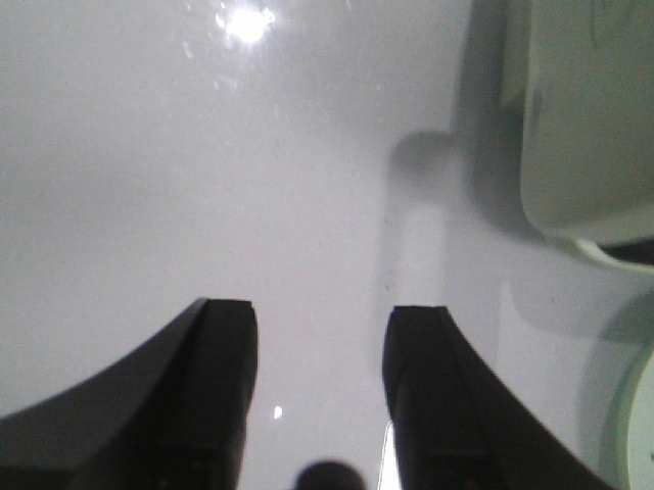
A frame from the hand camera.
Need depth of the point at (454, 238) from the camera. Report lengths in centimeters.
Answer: Somewhere near 32.0cm.
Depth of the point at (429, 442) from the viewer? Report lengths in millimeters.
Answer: It's roughly 76mm from the lens.
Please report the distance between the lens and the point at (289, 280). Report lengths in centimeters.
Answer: Maybe 29.6cm.
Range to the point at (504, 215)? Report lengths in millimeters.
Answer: Roughly 329mm.
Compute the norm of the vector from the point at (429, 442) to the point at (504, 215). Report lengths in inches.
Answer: It comes to 10.8in.
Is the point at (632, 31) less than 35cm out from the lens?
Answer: yes
